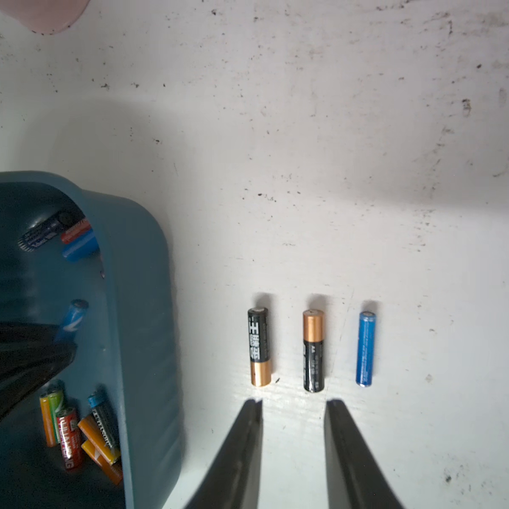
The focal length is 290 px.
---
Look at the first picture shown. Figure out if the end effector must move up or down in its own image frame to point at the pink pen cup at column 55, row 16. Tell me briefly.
Camera frame says up.
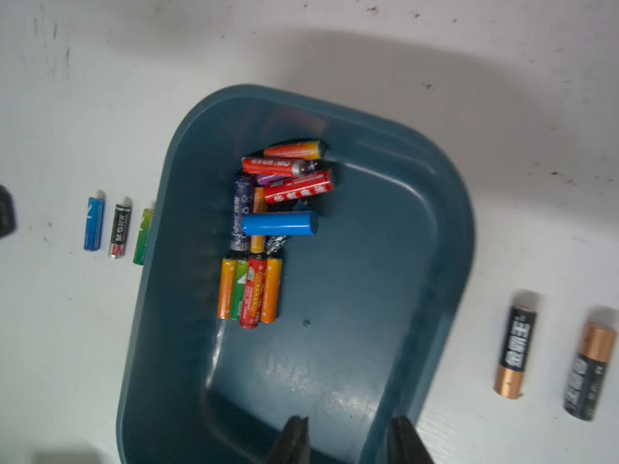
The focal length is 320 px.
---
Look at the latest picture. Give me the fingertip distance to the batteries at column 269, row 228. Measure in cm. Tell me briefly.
Something like 13.4 cm.
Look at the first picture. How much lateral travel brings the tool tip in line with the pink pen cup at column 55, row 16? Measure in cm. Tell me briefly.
16.5 cm left, roughly.
